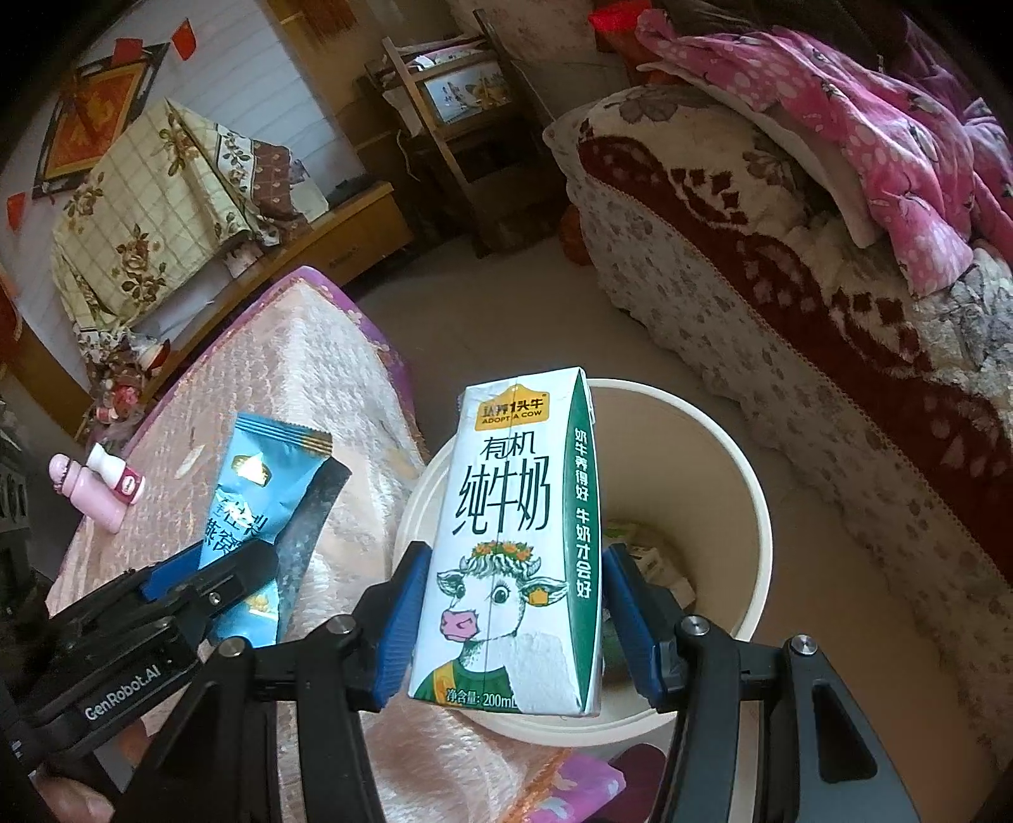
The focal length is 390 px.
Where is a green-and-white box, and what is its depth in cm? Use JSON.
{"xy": [511, 609], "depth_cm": 9.1}
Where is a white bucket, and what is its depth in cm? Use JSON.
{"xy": [673, 473], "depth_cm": 30.8}
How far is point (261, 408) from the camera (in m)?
0.317
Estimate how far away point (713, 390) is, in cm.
64.3
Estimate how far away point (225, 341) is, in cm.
54.5
